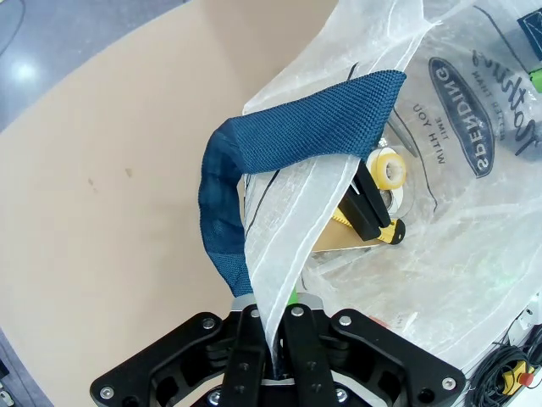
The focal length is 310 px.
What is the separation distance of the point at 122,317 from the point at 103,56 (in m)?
0.378

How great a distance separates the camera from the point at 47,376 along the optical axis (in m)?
0.360

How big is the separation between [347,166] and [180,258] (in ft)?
1.044

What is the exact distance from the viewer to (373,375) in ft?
0.303

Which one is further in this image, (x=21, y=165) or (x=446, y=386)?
(x=21, y=165)

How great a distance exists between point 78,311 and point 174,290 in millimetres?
158

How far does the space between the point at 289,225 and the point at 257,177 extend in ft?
0.089

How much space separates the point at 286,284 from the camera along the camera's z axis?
11.2 cm

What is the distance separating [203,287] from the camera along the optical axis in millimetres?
384

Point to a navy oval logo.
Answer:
(474, 110)

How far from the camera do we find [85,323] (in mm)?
369

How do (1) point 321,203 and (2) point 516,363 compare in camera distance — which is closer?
(1) point 321,203

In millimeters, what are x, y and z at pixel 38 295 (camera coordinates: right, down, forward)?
(-355, 134, 362)

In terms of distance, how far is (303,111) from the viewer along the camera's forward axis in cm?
11.2

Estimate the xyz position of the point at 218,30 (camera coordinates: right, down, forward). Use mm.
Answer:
(-74, -253, 387)

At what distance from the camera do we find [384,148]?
368mm

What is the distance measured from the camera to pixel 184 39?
383 mm

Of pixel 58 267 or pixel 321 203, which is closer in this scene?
pixel 321 203
